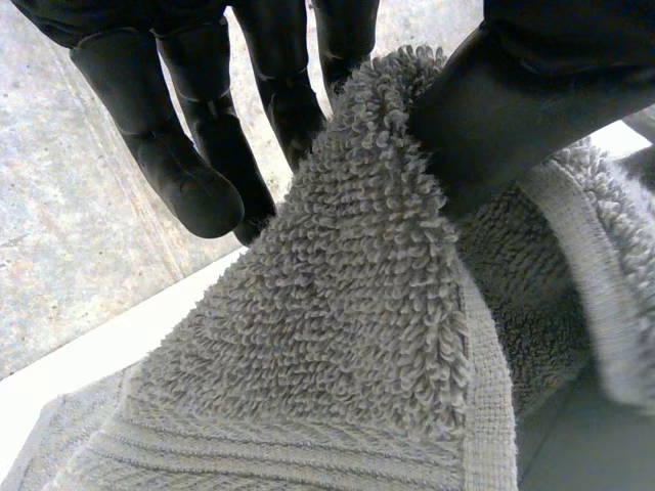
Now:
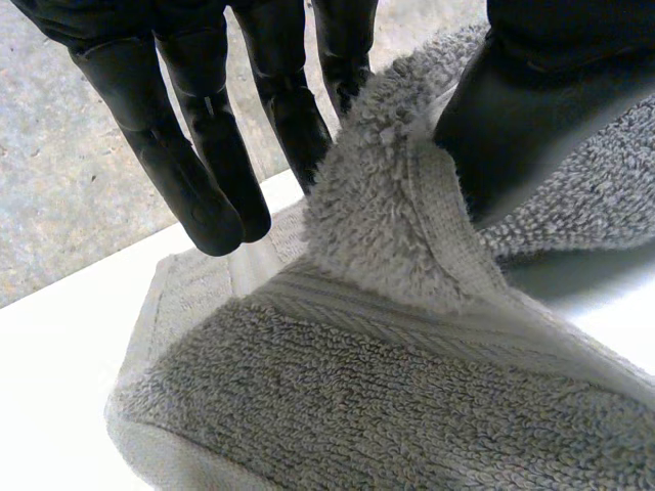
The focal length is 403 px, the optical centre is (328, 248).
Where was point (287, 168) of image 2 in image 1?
[206, 265]
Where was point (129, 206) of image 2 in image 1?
[26, 322]
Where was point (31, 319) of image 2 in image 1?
out of view
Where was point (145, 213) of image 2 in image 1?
[47, 327]
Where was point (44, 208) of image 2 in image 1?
out of view
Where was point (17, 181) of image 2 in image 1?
out of view
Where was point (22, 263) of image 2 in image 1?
out of view
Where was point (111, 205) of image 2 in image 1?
[3, 323]
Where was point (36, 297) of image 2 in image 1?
out of view
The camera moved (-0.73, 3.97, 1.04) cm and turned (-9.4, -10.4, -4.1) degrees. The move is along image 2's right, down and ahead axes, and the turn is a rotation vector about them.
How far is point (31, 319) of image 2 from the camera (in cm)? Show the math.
Match in image 1: out of view, so can't triangulate
Depth ≈ 42.5 cm
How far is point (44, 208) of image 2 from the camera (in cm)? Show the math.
Match in image 1: out of view, so can't triangulate
Depth ≈ 50.0 cm
